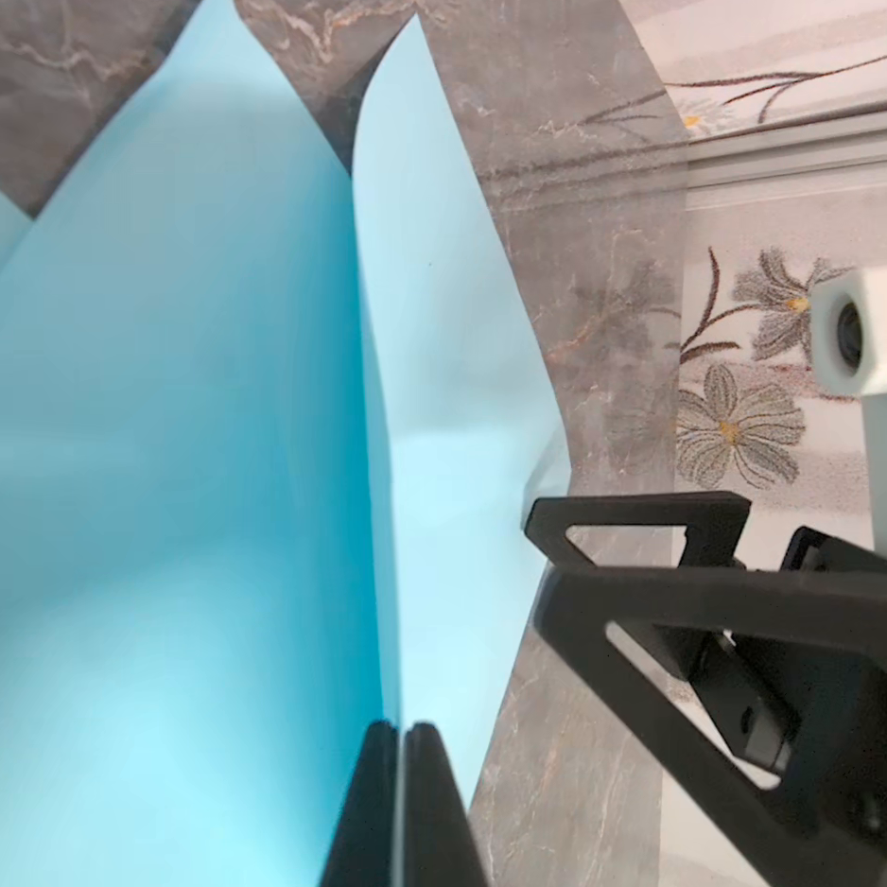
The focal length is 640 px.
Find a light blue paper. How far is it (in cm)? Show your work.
Position in the image: (467, 433)
Endpoints: (448, 105), (486, 751)
Apparent size = √((486 − 448)² + (751 − 105)²) = 647 px
True size ≈ 20.1 cm
Depth = focal length × true size / apparent size = 640 × 20.1 / 647 = 19.9 cm
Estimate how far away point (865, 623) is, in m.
0.118
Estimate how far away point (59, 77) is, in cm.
9.4
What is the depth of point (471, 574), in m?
0.207
